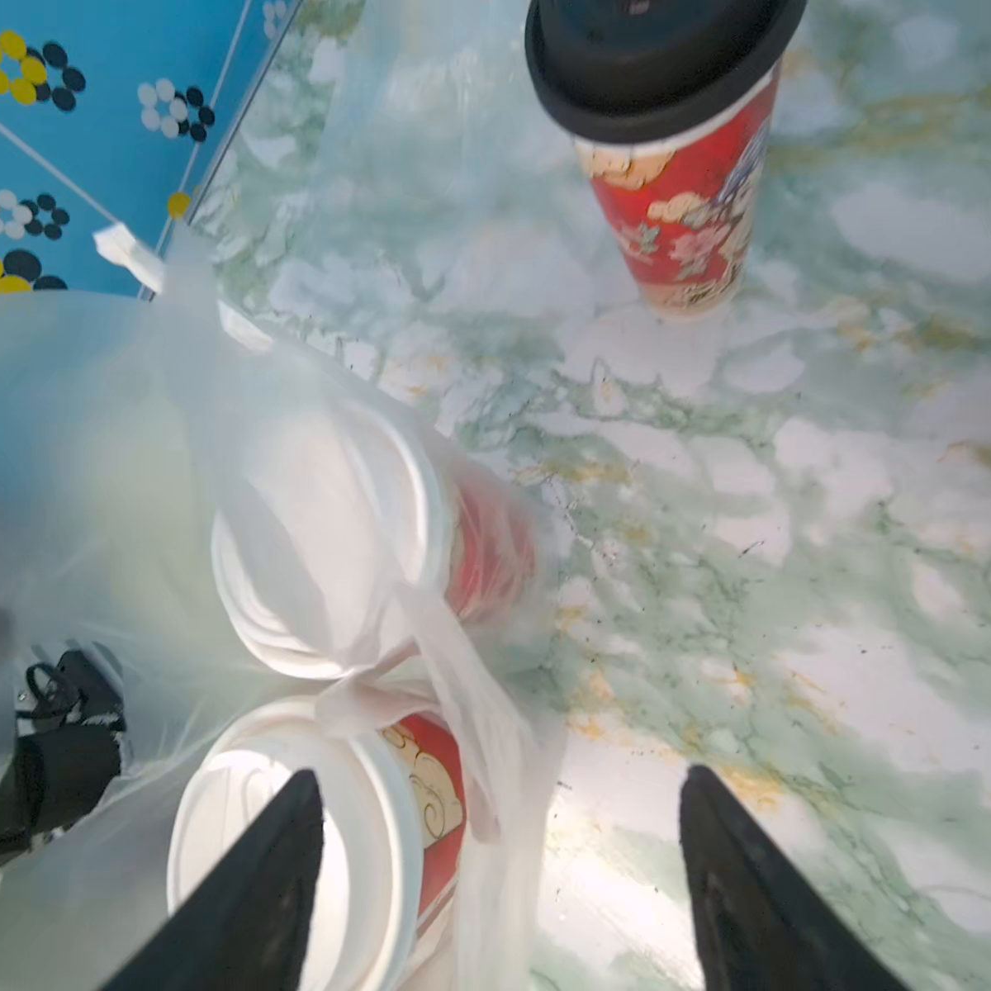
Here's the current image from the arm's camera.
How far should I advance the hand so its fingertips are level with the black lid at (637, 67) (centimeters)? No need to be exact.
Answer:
Approx. 14 centimeters
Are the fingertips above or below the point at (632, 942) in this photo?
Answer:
Above
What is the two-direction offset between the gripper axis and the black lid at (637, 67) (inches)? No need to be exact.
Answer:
2 inches right, 5 inches up
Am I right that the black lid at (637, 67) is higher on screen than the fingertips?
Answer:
Yes
